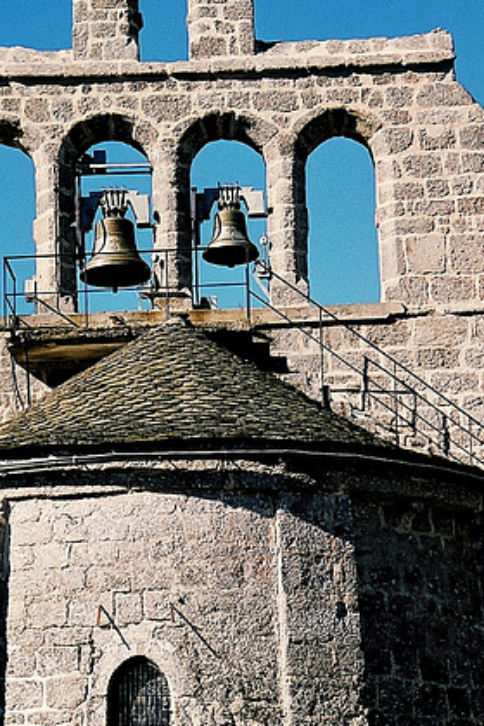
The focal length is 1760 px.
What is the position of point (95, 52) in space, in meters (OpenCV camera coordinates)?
(-1.75, -3.71, 21.03)

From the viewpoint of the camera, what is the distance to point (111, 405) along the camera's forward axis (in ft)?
51.1

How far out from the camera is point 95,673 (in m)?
13.9

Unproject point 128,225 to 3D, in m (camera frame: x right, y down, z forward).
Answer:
(-1.22, -1.49, 18.99)

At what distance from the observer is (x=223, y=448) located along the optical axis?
14.5 metres

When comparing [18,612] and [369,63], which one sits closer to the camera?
[18,612]

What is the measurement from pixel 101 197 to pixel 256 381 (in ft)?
16.6

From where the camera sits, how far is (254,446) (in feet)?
47.7

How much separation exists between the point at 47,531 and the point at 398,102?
843cm

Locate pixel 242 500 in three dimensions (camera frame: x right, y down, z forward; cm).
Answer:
(1, 114, 1452)

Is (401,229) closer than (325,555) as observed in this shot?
No

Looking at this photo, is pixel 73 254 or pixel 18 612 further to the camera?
pixel 73 254

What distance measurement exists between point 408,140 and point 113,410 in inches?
266

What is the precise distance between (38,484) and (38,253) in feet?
20.0

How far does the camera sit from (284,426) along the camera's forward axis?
1499 centimetres

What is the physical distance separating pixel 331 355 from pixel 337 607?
19.0 feet

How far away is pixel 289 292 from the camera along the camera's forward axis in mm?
19924

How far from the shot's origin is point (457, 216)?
66.9 feet

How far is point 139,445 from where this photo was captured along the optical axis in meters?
14.4

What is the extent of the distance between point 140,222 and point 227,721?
804cm

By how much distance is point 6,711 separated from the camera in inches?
549
